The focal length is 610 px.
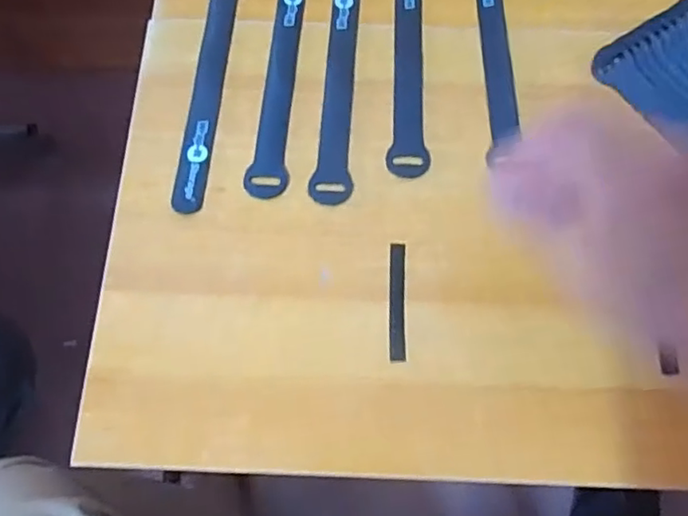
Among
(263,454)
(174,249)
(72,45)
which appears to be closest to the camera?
(263,454)

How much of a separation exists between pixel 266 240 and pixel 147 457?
0.456 feet

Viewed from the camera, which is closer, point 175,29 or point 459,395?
point 459,395

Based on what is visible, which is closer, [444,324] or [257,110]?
[444,324]

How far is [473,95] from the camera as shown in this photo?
1.346 ft

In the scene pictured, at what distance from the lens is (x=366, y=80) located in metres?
0.41

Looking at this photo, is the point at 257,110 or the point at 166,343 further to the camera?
the point at 257,110

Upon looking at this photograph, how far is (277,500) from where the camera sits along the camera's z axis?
0.76 meters

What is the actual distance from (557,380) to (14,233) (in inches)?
35.85

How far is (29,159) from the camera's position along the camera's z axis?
976 mm

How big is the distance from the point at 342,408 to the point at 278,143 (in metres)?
0.17

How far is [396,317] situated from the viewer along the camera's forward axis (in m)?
0.36

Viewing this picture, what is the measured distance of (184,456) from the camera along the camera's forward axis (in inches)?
13.08

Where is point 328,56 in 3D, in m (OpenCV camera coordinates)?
(-0.011, -0.141, 0.419)

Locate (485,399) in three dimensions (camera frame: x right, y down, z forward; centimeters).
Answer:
(8.0, 8.0, 35.2)

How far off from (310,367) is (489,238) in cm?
13.4

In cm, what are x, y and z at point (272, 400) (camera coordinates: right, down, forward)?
(-4.1, 8.0, 34.5)

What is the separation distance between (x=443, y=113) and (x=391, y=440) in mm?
212

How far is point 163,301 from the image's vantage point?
0.36 metres

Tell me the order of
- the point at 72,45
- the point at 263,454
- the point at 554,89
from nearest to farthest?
the point at 263,454 → the point at 554,89 → the point at 72,45

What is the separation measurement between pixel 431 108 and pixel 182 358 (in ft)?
0.74

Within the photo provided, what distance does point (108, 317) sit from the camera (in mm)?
356

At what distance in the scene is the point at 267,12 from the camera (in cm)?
43.0
